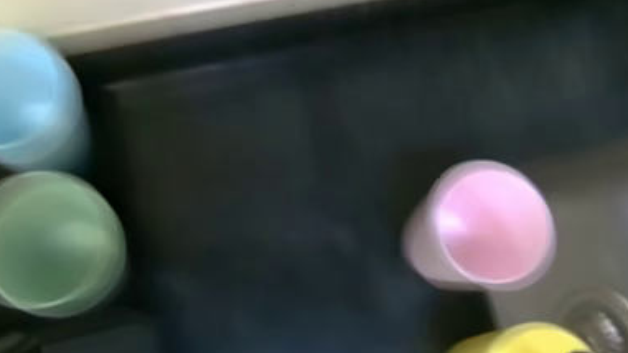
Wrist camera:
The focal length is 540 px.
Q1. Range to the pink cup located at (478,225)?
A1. 38.3 cm.

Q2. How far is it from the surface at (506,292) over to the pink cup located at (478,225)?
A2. 8.4 cm.

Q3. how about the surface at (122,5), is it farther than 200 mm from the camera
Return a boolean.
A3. True

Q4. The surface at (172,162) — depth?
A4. 40.6 cm.

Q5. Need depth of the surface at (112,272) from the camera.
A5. 30.8 cm.

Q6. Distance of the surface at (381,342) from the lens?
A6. 39.2 cm.

